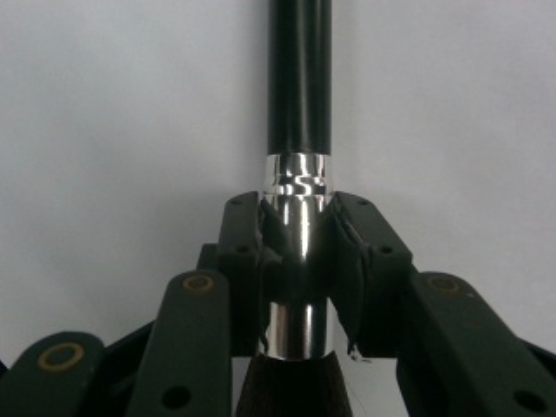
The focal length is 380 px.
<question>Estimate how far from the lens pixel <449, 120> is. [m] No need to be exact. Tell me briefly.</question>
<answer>The camera sees pixel <449, 120> at a depth of 0.12 m.</answer>
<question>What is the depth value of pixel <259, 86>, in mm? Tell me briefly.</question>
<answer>Looking through the camera, pixel <259, 86> is about 111 mm away.</answer>
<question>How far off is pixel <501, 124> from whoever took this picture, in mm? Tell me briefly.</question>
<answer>From the lens, pixel <501, 124> is about 117 mm away.</answer>
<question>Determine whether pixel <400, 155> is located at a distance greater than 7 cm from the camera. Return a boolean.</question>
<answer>True</answer>
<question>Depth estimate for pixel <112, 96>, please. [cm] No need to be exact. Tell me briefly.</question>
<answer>From the viewpoint of this photo, pixel <112, 96> is 11 cm away.</answer>
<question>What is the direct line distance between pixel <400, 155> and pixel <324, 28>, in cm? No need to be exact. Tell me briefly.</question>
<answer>From pixel <400, 155> to pixel <324, 28> it is 5 cm.</answer>
